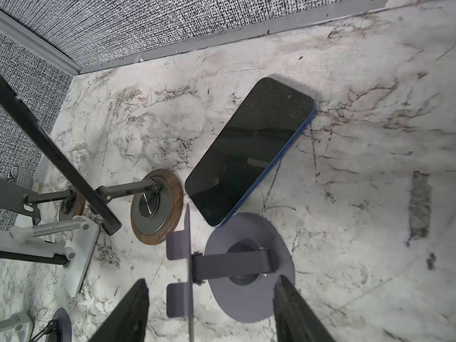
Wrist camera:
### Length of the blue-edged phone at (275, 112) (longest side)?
~0.146 meters

